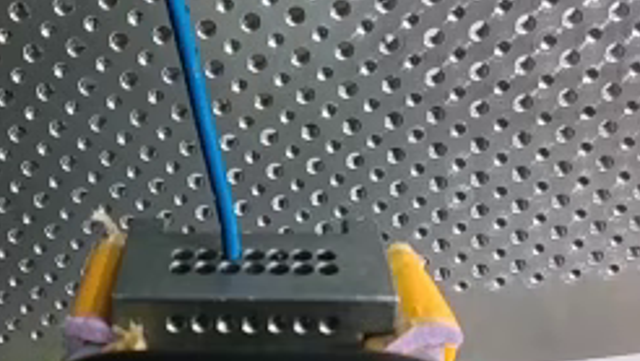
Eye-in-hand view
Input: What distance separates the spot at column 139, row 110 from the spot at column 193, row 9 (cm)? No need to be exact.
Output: ~6 cm
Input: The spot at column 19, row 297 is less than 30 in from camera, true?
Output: yes
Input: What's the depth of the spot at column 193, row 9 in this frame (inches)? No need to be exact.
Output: ~13 in
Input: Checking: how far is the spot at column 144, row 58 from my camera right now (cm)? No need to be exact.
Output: ~35 cm
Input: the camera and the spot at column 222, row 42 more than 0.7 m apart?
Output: no
